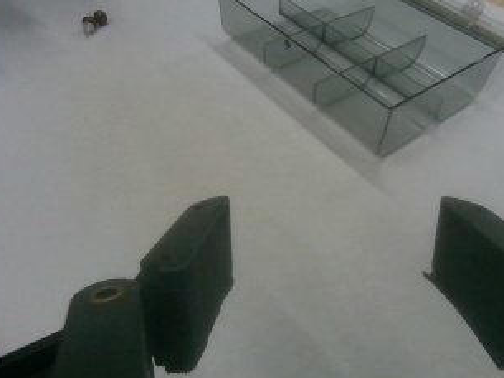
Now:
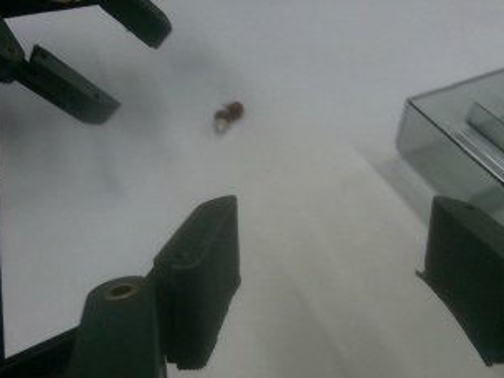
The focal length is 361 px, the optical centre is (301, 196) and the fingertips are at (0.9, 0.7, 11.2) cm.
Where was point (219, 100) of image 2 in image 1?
[85, 8]
